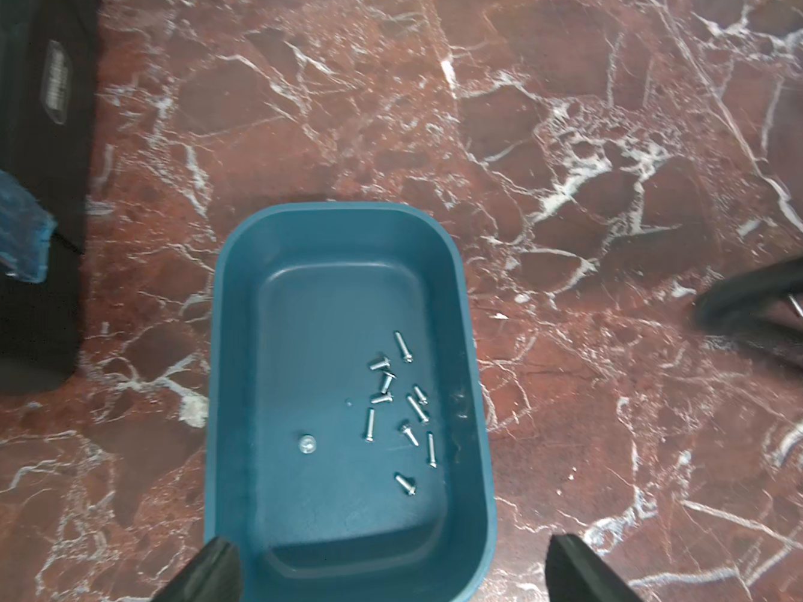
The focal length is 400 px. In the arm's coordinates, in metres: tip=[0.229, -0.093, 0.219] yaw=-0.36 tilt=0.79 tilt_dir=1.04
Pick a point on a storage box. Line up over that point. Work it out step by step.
Storage box: at (317, 313)
Going straight down, the gripper lands at: (345, 492)
Gap right in the image ≈ -0.026 m
Gap up in the image ≈ 0.125 m
Image right, in the arm's axes = (cos(yaw), sin(yaw)) = (cos(-0.36), sin(-0.36)) = (0.936, -0.352)
Image up, in the arm's axes = (-sin(yaw), cos(yaw)) = (0.352, 0.936)
Move = gap right × image right + gap up × image up = -0.026 × (0.936, -0.352) + 0.125 × (0.352, 0.936) = (0.020, 0.126) m
New position = tip + move = (0.229, -0.093) + (0.020, 0.126) = (0.249, 0.033) m
Length of the move = √(0.020² + 0.126²) = 0.128 m
Lined up already (within 0.02 m)? 0.128 ≥ 0.02, so no
